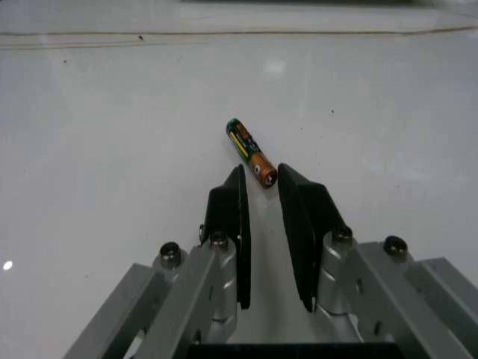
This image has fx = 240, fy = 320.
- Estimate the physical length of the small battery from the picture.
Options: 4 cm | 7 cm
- 4 cm
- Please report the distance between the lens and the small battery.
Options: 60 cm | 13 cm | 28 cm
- 13 cm
